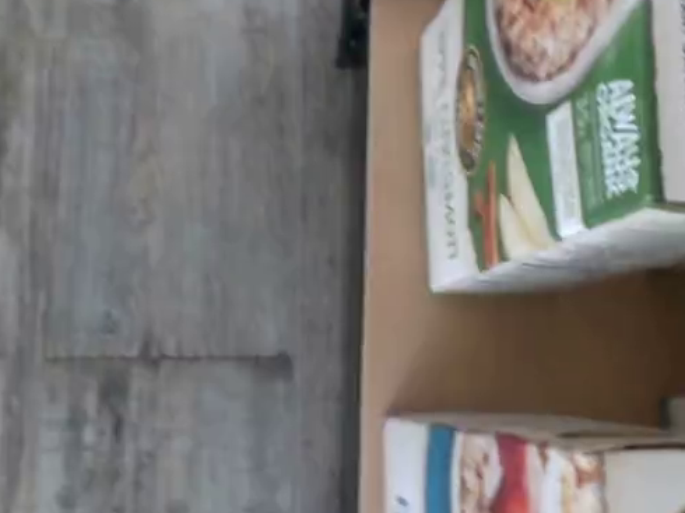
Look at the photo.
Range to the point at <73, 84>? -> 478 mm
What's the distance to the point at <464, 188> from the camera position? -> 334 mm
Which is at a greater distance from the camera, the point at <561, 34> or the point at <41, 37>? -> the point at <41, 37>
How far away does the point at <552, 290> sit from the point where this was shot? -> 389 mm
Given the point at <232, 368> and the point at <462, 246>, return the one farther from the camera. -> the point at <232, 368>
